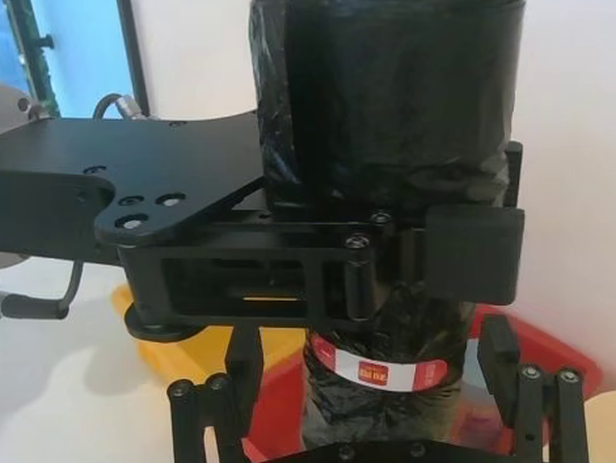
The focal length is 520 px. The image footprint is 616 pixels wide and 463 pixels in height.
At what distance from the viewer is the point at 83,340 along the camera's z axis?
1.709 feet

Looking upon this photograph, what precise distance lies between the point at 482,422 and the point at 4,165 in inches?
13.43

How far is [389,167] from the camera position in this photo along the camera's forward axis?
92 millimetres

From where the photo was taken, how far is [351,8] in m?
0.081

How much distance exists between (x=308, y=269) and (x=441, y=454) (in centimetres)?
5.3

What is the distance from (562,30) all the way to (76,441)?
1.554ft

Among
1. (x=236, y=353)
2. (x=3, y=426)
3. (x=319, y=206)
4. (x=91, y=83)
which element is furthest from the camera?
(x=91, y=83)

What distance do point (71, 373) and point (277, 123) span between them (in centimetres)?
46.6

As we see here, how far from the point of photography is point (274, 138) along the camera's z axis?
10.1cm

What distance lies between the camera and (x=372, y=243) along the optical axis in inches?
3.60

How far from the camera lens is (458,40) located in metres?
0.082

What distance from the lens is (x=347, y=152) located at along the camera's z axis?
9.4 centimetres

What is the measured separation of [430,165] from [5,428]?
47.5cm

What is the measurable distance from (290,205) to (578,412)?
0.097m

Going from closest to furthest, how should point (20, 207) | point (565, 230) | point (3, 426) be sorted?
point (20, 207)
point (565, 230)
point (3, 426)

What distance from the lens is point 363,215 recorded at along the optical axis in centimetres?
9.8

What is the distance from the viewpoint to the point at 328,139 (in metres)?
0.095

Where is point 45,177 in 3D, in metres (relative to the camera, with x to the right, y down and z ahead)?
(-0.061, -0.012, 0.125)

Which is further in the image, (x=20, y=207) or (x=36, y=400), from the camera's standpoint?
(x=36, y=400)

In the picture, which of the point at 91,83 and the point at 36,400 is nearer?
the point at 36,400

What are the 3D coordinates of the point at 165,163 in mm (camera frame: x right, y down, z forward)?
(-33, -16, 123)

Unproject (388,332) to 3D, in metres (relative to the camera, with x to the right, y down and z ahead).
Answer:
(0.018, 0.022, 0.113)

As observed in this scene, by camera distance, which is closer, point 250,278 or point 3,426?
point 250,278
